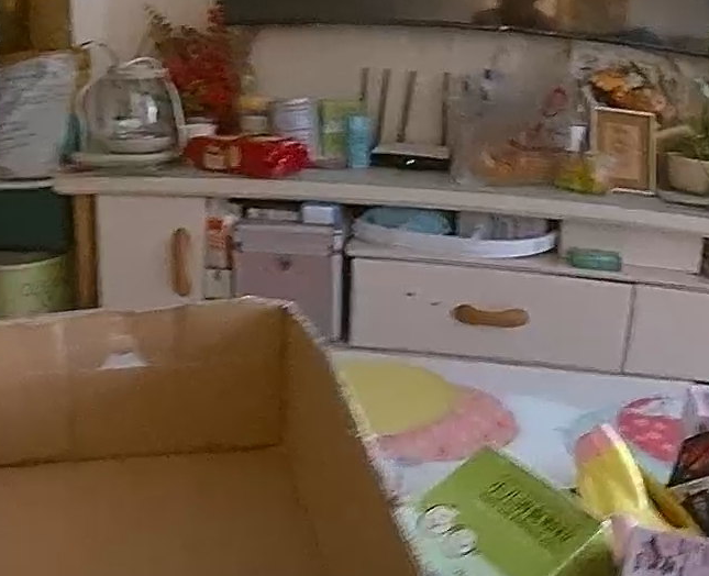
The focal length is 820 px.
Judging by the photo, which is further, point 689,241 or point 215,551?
point 689,241

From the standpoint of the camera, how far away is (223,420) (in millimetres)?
476

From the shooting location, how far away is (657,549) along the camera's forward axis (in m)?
0.277

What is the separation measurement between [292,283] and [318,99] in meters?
0.385

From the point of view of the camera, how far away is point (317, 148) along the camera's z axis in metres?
1.540

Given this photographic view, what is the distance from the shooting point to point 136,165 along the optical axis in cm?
161.0

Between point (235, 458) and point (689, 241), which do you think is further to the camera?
point (689, 241)

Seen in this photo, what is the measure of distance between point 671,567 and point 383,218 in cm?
112.0

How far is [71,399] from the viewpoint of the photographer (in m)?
0.451

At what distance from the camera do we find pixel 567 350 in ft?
4.113

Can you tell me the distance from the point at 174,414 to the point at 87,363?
6.0cm

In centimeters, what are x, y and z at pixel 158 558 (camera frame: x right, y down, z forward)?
(-9.3, 12.8, 36.8)

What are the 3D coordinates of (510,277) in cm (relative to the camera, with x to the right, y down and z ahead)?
(24.0, -2.2, 126.0)

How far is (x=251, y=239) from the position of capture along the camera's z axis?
1.432 m

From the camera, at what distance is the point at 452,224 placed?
135.4 centimetres

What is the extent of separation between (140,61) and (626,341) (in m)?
1.120

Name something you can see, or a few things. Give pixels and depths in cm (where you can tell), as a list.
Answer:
- green box (516,541)
- TV cabinet (560,313): 124.8 cm
- yellow bag (615,469)
